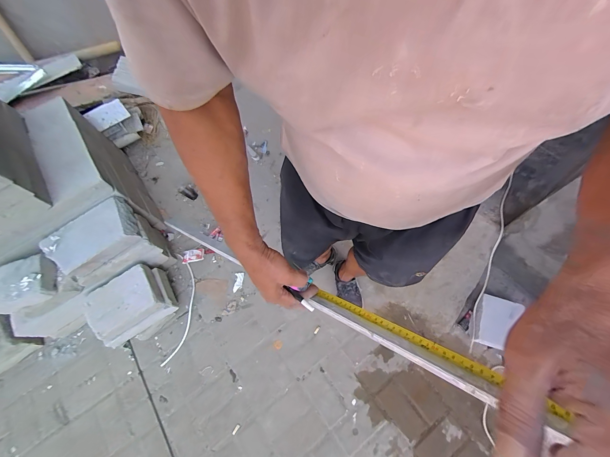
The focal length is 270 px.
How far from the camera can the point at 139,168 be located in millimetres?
1575

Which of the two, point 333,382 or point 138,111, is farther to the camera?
point 138,111

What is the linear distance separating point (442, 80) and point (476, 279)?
1234 mm

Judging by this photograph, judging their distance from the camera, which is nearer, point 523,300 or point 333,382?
point 333,382

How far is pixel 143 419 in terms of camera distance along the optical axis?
42.20 inches

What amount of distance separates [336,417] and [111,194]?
126.4 cm

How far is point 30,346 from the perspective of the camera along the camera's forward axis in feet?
3.757

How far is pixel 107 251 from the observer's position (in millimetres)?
998

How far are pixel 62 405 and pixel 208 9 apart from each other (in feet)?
5.164

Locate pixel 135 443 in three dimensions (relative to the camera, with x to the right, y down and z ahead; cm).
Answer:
(-65.6, 83.4, 103.3)

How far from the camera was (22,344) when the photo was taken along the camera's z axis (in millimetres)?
1101

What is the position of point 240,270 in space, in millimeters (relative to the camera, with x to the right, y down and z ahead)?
(-313, 204, 1301)

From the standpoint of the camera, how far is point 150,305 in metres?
1.037

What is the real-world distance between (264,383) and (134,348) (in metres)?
0.598

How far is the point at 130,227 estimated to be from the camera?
1046 mm

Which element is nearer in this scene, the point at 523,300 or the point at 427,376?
the point at 427,376

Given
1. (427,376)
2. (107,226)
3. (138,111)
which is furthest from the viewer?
(138,111)

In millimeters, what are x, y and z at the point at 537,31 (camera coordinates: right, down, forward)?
(117, -99, 135)

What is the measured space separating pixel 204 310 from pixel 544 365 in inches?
49.40

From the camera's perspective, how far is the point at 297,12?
6.19 inches

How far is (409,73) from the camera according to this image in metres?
0.172

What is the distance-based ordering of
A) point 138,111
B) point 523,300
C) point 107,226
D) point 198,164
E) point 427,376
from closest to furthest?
point 198,164
point 107,226
point 427,376
point 523,300
point 138,111

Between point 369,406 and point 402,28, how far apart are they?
1.244 metres
